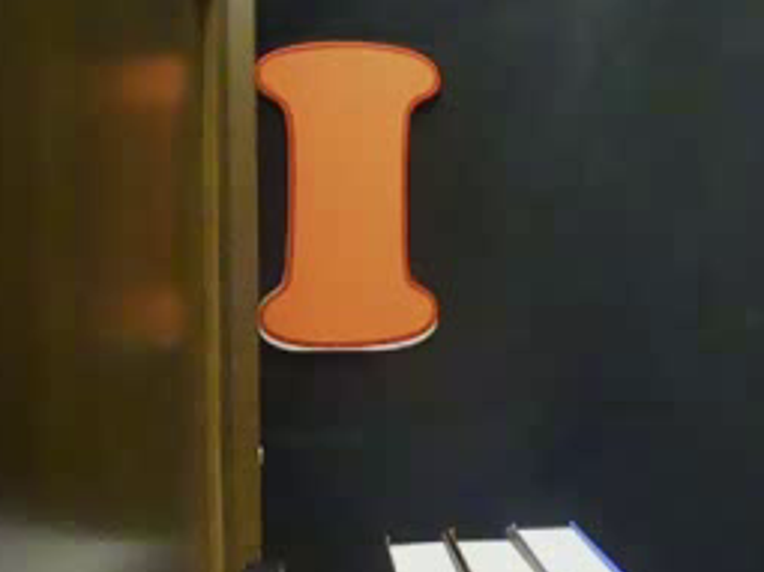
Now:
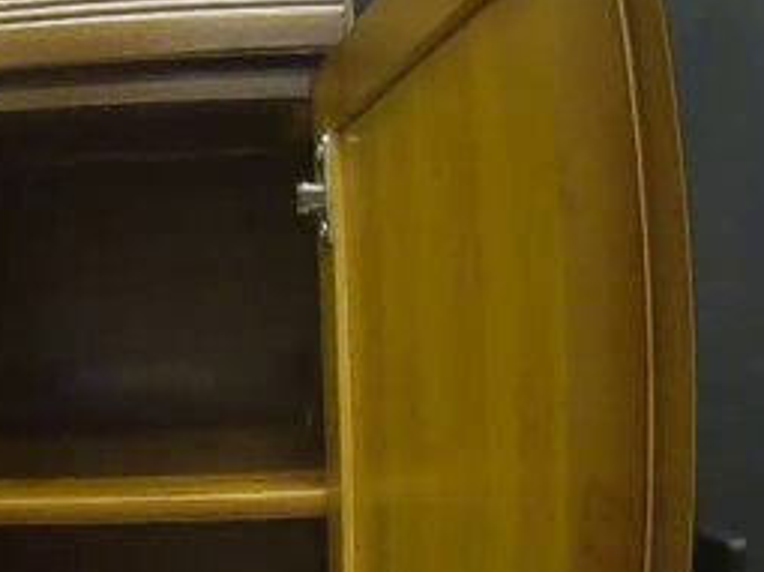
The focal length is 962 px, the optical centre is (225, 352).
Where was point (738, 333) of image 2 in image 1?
[727, 286]
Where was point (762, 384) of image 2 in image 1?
[751, 343]
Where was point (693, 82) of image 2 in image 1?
[683, 11]
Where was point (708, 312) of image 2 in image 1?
[694, 261]
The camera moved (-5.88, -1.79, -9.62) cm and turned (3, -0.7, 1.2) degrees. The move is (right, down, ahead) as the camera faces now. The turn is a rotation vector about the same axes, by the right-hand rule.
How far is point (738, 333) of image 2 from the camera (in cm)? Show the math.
Match in image 1: (727, 286)
Lens distortion: too large to triangulate
Estimated depth ≈ 104.9 cm
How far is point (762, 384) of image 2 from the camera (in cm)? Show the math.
Match in image 1: (751, 343)
Lens distortion: too large to triangulate
Estimated depth ≈ 105.0 cm
